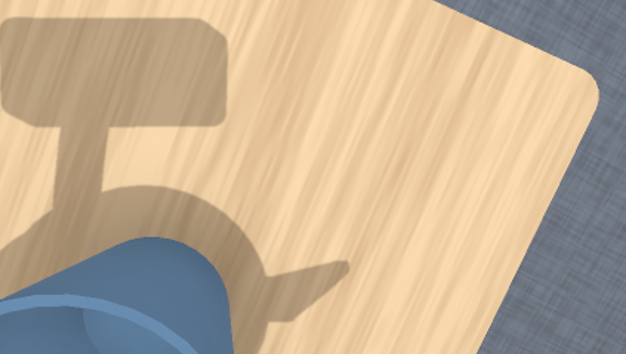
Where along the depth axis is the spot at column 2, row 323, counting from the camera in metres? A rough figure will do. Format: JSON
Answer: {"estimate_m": 0.19}
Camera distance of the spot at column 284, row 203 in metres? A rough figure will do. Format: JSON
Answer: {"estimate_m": 0.27}
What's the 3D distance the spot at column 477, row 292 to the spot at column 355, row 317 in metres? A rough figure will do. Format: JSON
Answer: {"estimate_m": 0.05}
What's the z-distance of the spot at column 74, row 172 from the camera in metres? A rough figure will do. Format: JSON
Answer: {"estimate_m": 0.26}
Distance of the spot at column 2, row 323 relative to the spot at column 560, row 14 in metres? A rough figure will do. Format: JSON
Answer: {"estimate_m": 0.23}
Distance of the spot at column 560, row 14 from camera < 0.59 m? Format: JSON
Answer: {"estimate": true}
